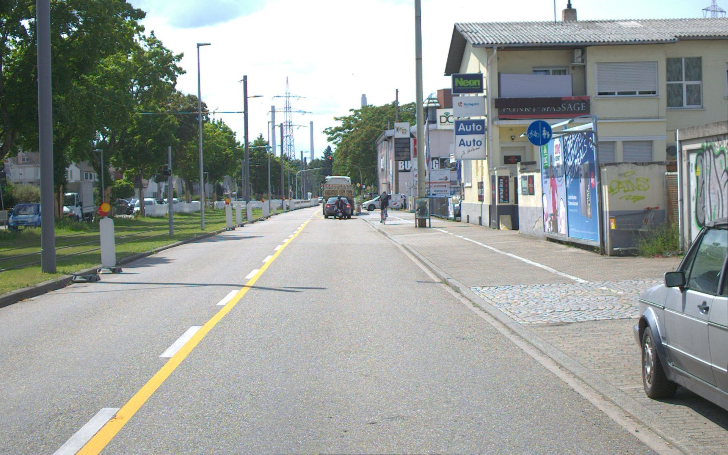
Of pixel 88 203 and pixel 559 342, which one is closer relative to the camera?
pixel 559 342

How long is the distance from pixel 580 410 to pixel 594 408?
0.59ft

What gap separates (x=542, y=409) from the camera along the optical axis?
372 inches

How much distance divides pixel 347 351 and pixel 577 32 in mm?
39578

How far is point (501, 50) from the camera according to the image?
167 feet

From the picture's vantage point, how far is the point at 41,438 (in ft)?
26.9

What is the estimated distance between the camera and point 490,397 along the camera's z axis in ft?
32.5

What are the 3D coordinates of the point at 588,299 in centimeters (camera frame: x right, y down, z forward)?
(318, 106, 1816)

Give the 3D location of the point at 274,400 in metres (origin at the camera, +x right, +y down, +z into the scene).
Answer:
(-0.65, 1.33, 9.75)

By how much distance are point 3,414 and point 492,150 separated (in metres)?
42.8

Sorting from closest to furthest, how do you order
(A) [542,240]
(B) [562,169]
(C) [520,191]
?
(A) [542,240] → (B) [562,169] → (C) [520,191]

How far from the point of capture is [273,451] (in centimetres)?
779

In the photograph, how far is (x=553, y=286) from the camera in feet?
67.1

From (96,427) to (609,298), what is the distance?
10586 mm

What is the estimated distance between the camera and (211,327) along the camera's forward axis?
48.3 feet

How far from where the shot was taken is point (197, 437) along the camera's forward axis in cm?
827

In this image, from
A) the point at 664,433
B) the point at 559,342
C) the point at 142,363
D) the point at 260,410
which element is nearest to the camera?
the point at 664,433

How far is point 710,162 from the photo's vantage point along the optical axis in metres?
26.6

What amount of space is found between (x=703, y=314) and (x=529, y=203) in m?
33.9

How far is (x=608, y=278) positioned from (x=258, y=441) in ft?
46.5

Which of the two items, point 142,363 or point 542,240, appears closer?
point 142,363

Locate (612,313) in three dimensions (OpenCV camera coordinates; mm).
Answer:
(3086, 1101, 16000)

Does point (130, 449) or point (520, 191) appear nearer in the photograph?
point (130, 449)
